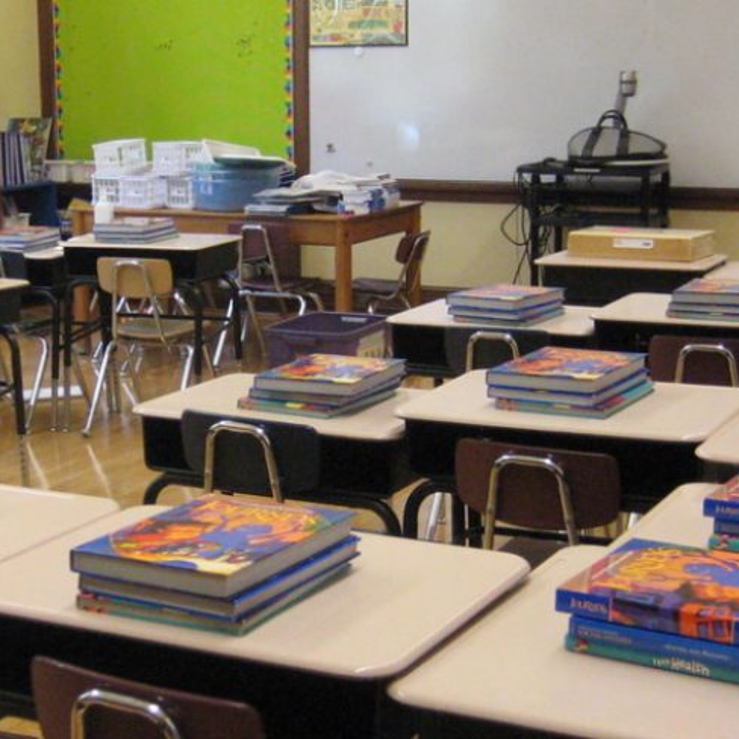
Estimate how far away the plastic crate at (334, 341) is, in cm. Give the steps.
Edges: (263, 342), (389, 331)
Actual span ≈ 36.8 cm
Span in the image = √((389 − 263)² + (342 − 331)²) = 126 px
Focal length ≈ 1560 px
Distance from the camera = focal length × actual span / span in the image = 1560 × 36.8 / 126 = 455.6 cm
